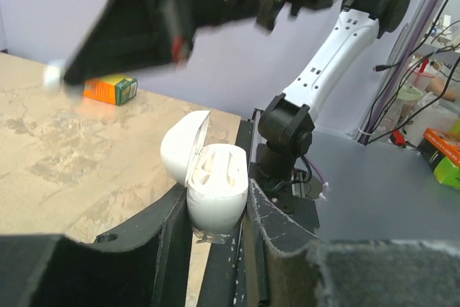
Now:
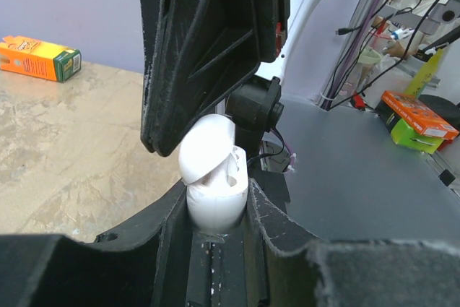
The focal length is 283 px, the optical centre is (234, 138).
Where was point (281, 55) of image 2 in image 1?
[315, 87]
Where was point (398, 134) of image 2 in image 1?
[443, 173]
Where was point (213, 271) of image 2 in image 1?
[237, 282]
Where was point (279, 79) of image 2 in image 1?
[309, 107]
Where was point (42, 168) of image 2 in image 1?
[96, 174]
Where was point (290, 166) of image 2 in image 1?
[322, 194]
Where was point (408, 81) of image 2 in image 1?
[453, 119]
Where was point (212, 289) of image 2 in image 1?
[235, 299]
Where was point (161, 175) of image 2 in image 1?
hidden
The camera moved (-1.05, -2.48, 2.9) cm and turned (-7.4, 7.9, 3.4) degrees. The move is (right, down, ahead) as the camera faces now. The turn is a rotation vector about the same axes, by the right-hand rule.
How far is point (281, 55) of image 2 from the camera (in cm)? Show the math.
In image 1: (315, 87)
Lens distortion: small
Without the rotation = (315, 87) rotated by (7.4, -7.9, -3.4) degrees = (272, 47)
Parallax in x = 272 - 281 = -9 px, too small to triangulate
Depth by eye ≈ 42.4 cm
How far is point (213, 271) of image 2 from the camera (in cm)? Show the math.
In image 1: (237, 282)
Lens distortion: small
Without the rotation = (237, 282) rotated by (7.4, -7.9, -3.4) degrees = (206, 240)
Parallax in y = 240 - 271 = -31 px
Pixels from centre = 240 - 138 = 102 px
Depth = (focal length · move down - pixels from centre · move ahead) / parallax = (283 · (-2.48) - 102 · 2.9) / (-31) = (-701.84 - 295.8) / (-31) = -997.64 / (-31) = 32.2 cm
